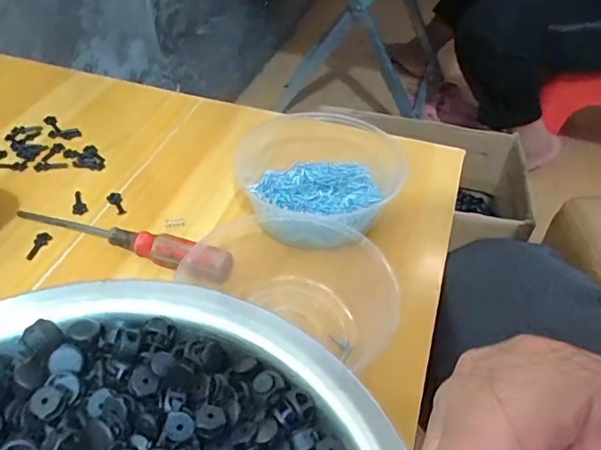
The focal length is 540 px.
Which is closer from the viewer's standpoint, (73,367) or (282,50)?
(73,367)

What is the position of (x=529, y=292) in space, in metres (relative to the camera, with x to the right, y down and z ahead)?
(0.190, 0.056, 0.450)

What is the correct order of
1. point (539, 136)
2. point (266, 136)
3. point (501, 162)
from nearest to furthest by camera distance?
point (266, 136)
point (501, 162)
point (539, 136)

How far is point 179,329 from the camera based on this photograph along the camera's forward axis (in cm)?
29.2

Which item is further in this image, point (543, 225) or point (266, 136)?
point (543, 225)

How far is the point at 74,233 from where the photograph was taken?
1.500ft

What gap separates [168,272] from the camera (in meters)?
0.433

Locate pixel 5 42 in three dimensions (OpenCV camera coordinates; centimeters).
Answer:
(-39.8, -24.6, 73.2)

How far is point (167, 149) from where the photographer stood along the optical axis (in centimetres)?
54.2

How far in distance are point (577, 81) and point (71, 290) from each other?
124.3cm

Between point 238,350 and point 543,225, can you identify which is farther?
point 543,225

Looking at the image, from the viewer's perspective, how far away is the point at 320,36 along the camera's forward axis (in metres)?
1.551

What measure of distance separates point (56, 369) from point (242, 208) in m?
0.250

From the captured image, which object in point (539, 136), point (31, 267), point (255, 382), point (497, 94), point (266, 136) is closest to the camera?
point (255, 382)

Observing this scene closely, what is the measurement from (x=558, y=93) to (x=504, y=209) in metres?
0.285

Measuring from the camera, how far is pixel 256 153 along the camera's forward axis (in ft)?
1.850

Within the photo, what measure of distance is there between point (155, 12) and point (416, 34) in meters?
0.784

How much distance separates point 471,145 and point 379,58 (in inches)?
19.57

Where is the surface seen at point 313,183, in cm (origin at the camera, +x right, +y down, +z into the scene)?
(1.2, -3.8, 49.7)

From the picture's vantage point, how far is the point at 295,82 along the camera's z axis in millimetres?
1751

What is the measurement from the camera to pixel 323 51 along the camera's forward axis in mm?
1618

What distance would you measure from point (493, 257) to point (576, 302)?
0.072 m

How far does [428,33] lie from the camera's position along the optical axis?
1.540 metres
